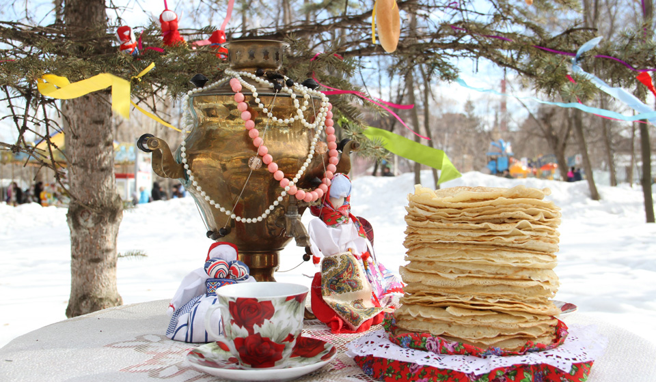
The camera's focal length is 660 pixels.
Q: is the cloth doll @ (347, 266) closer than 150 centimetres to the camera
(Y/N)
A: Y
Q: What distance is the hanging streamer @ (96, 84) from the camera at (centimeters)?
A: 82.6
Q: Camera distance of the white pearl necklace @ (297, 116) (centimeters)?
A: 89.7
Q: In terms of depth, which comes first from the camera: the spot at (445, 299) or the spot at (344, 299)?
A: spot at (445, 299)
Q: Estimate depth: the spot at (79, 16). Give it in centimeters.
A: 124.5
Q: Quick one: depth of the spot at (517, 328) (centimeters)?
A: 67.2
Q: Work out how far the white pearl necklace @ (297, 116) is from the hanging streamer @ (96, 84). Give it in centimeters.
A: 25.9
